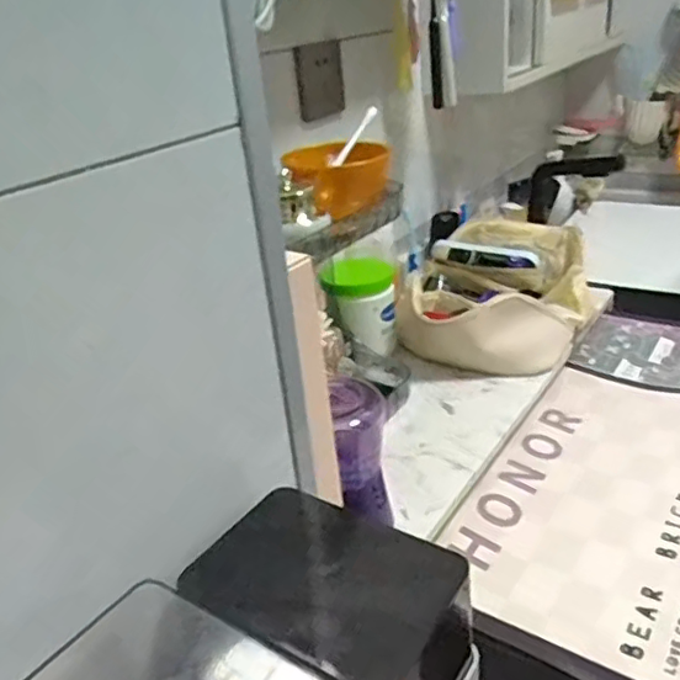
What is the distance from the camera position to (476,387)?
0.77 meters

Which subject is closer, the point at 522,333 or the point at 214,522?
the point at 214,522

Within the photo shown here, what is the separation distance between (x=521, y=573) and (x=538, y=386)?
0.745 ft

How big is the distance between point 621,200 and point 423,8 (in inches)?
26.77

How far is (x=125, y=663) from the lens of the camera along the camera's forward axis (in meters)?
0.32

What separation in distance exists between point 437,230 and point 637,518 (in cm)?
52.4

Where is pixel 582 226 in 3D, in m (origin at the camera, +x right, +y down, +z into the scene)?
(0.461, -0.217, 1.300)

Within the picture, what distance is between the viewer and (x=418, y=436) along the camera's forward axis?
706 mm

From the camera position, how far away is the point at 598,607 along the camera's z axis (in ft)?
1.78

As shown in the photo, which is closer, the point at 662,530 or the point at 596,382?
the point at 662,530

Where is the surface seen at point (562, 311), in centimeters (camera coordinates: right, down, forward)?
(25.9, -3.4, 79.7)

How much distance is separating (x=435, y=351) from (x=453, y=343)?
34 millimetres

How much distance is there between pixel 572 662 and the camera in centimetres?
50.5

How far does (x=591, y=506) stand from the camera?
25.21 inches

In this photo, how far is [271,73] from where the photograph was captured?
0.72m

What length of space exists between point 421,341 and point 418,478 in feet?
0.64

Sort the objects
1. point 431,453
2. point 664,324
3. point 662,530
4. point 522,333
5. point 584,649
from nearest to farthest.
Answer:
point 584,649
point 662,530
point 431,453
point 522,333
point 664,324

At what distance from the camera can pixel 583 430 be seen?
2.420 feet

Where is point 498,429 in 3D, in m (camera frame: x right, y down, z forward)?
(0.163, 0.092, 0.702)

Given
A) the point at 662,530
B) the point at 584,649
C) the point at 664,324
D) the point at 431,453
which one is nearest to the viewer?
the point at 584,649

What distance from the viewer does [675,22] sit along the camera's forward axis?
1139mm

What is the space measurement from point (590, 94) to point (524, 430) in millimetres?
789

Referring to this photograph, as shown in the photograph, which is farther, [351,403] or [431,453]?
[431,453]
